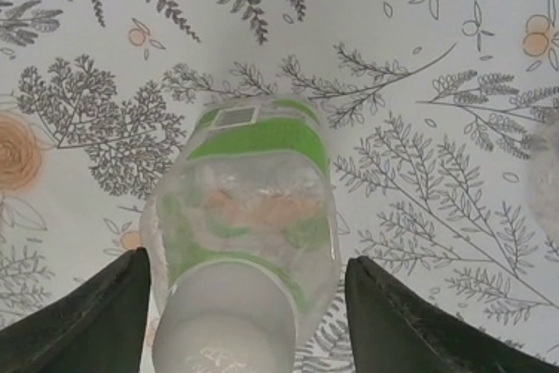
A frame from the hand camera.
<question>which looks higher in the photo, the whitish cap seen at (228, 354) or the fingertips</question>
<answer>The fingertips are higher in the photo.</answer>
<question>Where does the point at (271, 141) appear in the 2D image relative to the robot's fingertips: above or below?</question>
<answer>The point at (271, 141) appears above the robot's fingertips in the 2D image.</answer>
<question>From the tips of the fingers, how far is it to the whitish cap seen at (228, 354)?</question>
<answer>Around 2.9 cm, I'd say.</answer>
